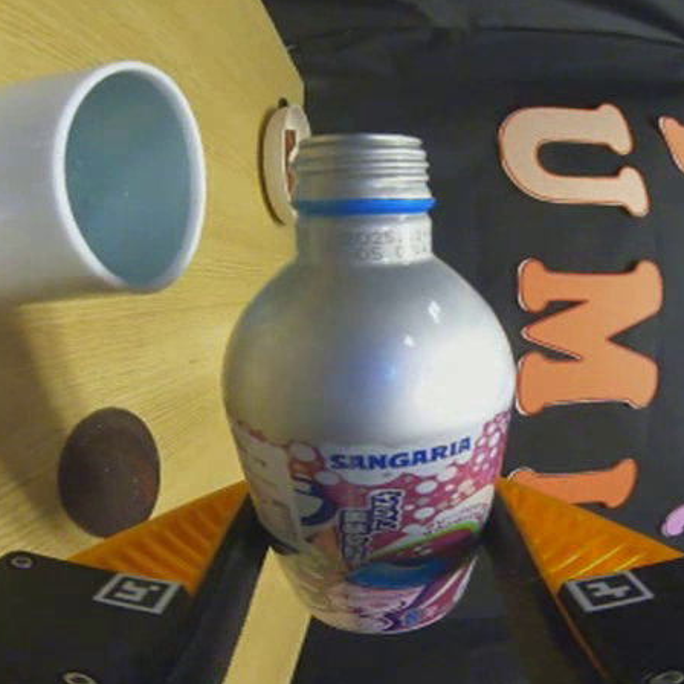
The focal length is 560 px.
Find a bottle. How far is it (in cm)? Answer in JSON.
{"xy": [371, 374], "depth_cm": 8.6}
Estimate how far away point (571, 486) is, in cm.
89.8
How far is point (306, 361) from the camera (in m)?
0.088
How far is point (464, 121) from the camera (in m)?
1.016
